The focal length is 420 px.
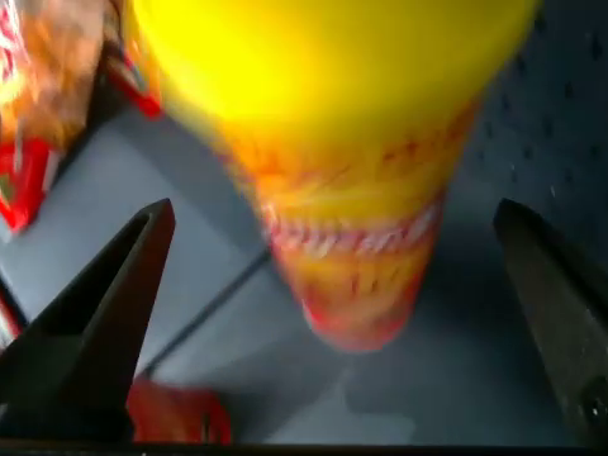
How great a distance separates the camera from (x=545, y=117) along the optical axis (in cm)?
21.9

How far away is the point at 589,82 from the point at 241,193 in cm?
21.0

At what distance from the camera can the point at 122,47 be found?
0.982 ft

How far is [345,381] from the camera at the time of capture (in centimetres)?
23.1

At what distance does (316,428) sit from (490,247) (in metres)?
0.147

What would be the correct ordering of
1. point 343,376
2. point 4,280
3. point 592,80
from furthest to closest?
point 4,280 > point 343,376 > point 592,80

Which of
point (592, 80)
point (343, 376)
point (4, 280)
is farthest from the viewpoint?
point (4, 280)

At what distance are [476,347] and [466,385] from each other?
2.1cm

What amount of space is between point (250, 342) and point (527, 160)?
0.197 m

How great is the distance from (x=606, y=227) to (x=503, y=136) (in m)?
0.076

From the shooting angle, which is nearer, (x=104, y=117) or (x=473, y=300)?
(x=473, y=300)

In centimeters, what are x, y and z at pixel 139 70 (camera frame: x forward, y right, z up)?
(31.7, -12.6, 12.1)

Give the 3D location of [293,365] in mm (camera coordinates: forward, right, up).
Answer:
(238, -7, -79)

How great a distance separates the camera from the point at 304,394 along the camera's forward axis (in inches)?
9.06

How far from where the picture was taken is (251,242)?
0.279 meters

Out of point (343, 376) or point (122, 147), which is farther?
point (122, 147)

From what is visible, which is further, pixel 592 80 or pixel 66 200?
pixel 66 200

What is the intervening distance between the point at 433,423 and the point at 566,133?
165 mm

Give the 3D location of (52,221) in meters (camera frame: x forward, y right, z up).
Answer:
(0.307, -0.188, 0.005)

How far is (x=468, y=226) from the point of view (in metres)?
0.262

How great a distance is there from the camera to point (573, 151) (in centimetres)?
22.0

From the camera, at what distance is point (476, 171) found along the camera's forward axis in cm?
27.8

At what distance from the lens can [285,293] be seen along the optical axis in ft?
0.851
